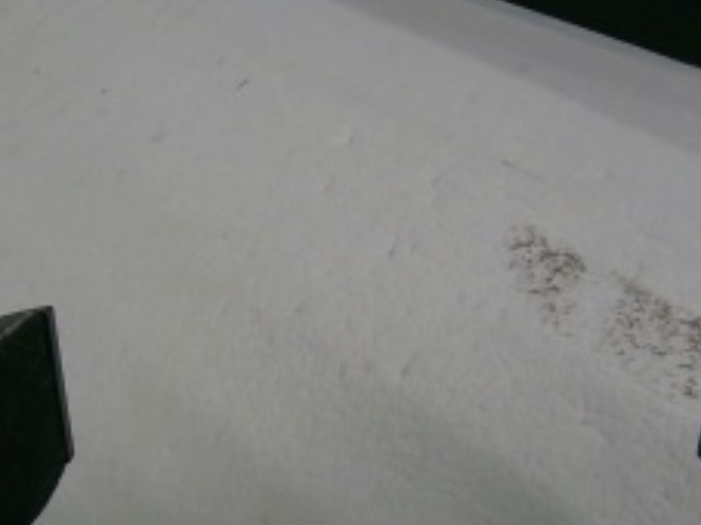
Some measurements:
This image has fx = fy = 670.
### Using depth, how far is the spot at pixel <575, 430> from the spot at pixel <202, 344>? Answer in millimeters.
82 mm

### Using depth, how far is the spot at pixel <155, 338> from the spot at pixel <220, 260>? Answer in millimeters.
26 mm

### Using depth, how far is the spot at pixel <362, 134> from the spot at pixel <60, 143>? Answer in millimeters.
89 mm

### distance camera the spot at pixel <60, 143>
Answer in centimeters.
19.5 cm

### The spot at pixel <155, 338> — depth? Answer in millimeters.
152 mm

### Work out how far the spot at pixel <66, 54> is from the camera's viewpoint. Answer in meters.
0.224 m

